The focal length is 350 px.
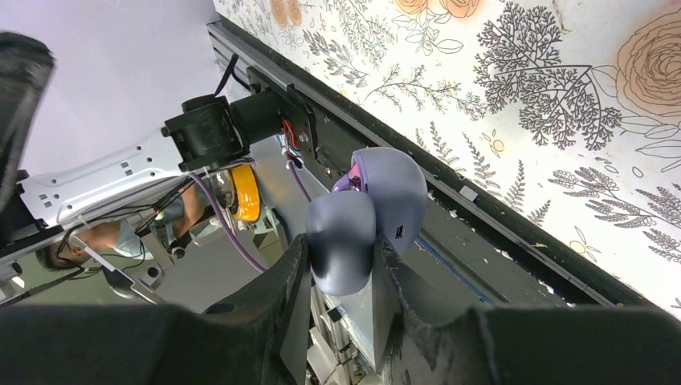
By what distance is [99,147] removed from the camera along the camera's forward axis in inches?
26.40

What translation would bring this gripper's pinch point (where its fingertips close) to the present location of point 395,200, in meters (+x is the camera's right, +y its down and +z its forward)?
(0.021, -0.017, -0.017)

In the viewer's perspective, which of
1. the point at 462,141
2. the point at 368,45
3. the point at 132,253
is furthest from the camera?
the point at 132,253

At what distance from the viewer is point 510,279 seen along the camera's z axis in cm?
25.4

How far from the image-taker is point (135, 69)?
2.096ft

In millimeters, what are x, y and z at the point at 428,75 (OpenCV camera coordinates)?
(58, -83, 237)

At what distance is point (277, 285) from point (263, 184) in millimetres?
827

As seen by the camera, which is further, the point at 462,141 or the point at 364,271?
the point at 462,141

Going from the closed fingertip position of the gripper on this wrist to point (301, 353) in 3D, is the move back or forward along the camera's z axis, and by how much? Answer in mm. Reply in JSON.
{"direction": "back", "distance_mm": 55}

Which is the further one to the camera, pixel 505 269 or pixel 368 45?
pixel 368 45

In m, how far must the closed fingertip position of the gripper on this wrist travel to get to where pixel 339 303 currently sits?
0.642

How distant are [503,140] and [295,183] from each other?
46.2 cm

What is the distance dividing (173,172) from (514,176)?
385 millimetres

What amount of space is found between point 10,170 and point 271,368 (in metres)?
0.164

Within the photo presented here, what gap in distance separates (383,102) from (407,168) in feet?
0.566

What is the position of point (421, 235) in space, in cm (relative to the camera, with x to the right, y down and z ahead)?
(7.4, 3.7, 33.4)

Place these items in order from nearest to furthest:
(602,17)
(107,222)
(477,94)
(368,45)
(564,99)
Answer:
(602,17) → (564,99) → (477,94) → (368,45) → (107,222)

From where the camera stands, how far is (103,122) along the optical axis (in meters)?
0.654

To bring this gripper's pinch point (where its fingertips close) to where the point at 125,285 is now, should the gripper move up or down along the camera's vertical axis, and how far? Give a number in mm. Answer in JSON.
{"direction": "down", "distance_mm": 160}

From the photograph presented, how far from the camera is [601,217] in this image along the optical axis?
0.177 m

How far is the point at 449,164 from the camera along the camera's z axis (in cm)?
25.8

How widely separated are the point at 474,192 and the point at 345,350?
74.4 cm

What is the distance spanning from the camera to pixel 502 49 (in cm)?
18.4

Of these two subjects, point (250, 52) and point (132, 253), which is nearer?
point (250, 52)

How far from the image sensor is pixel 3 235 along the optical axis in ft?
1.343

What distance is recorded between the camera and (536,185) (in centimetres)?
20.2

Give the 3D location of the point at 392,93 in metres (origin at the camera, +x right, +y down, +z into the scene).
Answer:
(0.039, -0.083, 0.278)
